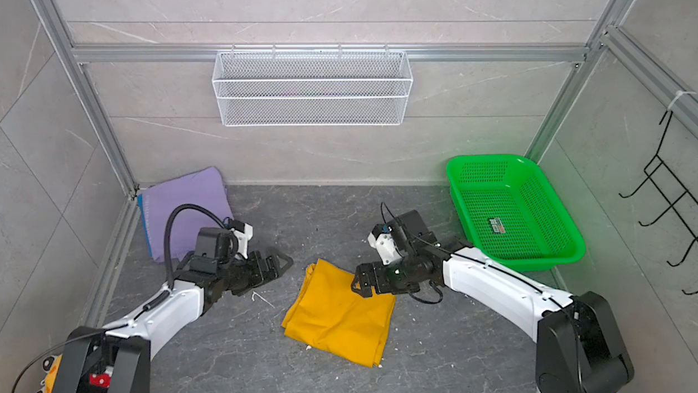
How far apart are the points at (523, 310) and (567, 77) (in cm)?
76.3
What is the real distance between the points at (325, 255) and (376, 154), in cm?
34.3
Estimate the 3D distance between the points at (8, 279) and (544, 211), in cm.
126.0
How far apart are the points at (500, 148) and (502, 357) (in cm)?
59.7
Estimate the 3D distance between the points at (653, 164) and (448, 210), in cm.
47.2
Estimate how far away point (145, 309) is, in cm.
52.7
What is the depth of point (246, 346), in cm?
91.7
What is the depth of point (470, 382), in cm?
86.3
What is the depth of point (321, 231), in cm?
112.1
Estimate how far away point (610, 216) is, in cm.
92.6
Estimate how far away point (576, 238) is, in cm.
100.1
